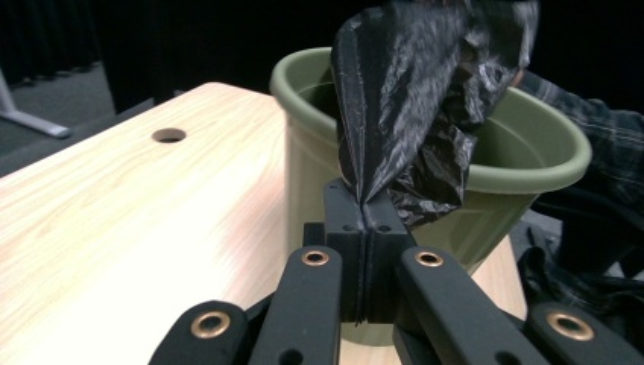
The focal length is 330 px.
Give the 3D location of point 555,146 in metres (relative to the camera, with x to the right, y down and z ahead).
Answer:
(0.166, -0.026, 0.233)

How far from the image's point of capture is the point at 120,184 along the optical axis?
1.335ft

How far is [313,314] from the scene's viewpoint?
0.055m

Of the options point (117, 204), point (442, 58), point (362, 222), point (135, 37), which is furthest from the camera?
point (135, 37)

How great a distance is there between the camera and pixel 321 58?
29.2cm

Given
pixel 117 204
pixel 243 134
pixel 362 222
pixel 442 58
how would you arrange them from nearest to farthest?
1. pixel 362 222
2. pixel 442 58
3. pixel 117 204
4. pixel 243 134

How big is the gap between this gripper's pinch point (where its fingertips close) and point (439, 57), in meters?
0.063

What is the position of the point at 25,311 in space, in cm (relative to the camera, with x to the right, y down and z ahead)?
(-24.2, 10.4, 26.7)

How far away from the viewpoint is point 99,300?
28.2cm

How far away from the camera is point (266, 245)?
361mm

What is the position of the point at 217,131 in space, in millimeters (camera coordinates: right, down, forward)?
(-174, -85, 549)

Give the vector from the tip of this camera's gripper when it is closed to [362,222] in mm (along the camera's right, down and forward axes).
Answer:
(1, 3, -27)

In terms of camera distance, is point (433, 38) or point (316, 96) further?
point (316, 96)

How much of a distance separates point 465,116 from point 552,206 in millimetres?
493

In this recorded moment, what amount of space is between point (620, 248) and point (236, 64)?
5.221 feet

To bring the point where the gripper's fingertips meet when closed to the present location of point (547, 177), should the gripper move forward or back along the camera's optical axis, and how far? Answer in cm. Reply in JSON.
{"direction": "forward", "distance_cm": 5.4}

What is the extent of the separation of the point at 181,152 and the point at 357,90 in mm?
430

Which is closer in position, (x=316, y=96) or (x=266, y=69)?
(x=316, y=96)

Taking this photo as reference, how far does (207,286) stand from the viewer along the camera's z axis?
309 millimetres

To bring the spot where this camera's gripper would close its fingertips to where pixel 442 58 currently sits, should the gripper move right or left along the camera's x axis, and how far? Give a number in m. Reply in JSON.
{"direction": "right", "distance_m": 0.034}

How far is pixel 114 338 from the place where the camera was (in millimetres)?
259

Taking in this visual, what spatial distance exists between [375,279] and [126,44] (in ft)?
5.616

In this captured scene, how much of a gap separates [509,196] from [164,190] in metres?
0.376

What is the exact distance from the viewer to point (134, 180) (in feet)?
1.370

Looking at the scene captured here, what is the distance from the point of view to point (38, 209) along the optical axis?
1.168 feet

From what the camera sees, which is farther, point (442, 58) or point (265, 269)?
point (265, 269)

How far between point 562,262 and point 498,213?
0.522 meters
